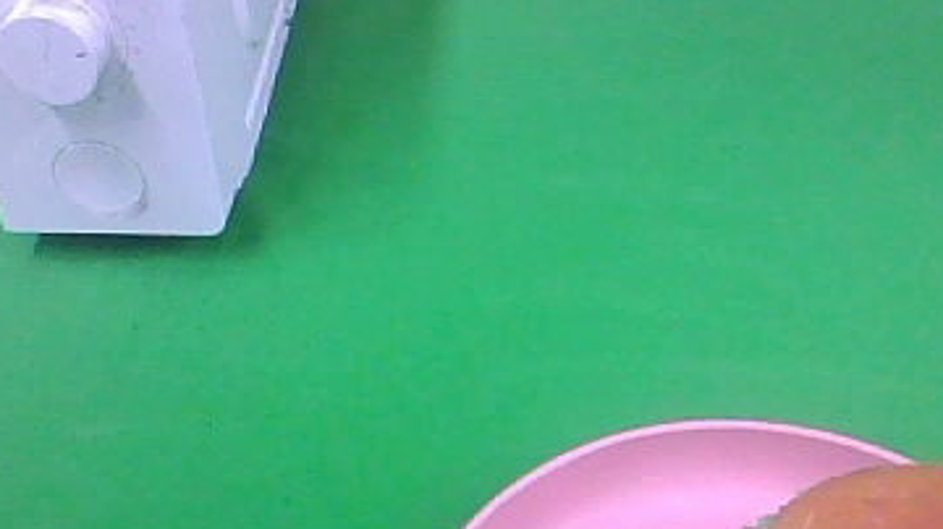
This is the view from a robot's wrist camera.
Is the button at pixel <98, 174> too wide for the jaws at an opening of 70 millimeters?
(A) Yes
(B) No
(B)
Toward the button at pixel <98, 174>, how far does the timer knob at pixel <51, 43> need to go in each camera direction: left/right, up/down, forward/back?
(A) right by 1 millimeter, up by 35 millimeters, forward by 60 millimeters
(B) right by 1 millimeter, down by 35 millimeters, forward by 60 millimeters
(B)
